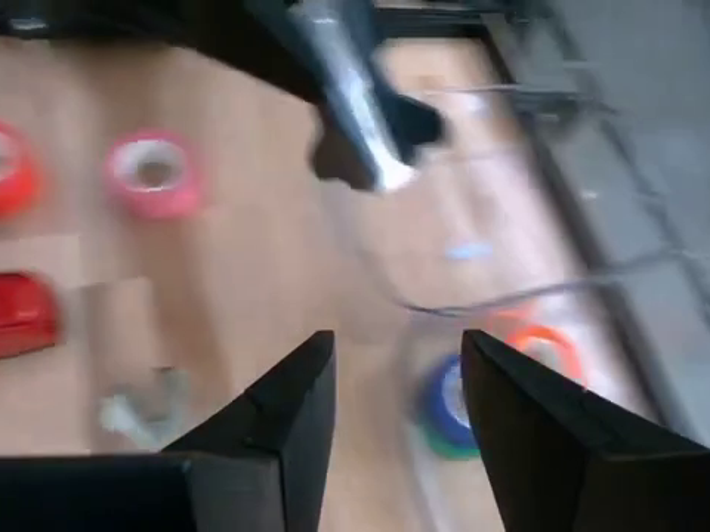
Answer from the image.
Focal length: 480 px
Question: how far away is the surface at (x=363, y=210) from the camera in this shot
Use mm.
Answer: 402 mm, roughly.

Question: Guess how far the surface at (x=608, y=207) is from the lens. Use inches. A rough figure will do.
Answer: Somewhere near 19 in.

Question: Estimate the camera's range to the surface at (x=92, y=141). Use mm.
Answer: 360 mm, roughly.

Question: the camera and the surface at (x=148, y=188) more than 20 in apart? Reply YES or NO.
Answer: NO

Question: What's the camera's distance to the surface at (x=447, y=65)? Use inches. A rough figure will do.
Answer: It's 20 in away.

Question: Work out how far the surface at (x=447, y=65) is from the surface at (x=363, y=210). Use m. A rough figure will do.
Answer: It comes to 0.21 m.

